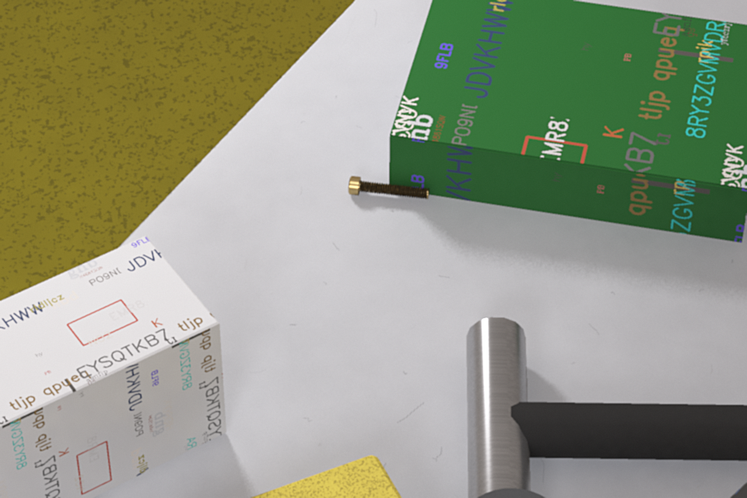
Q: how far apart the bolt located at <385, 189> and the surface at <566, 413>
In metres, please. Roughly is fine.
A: 0.18 metres
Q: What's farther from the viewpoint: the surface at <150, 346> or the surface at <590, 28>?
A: The surface at <590, 28>
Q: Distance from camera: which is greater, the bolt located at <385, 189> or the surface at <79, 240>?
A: The surface at <79, 240>
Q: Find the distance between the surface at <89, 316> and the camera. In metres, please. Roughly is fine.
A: 1.07 metres
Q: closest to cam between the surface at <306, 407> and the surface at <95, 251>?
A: The surface at <306, 407>
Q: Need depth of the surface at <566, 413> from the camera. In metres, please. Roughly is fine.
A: 1.09 metres
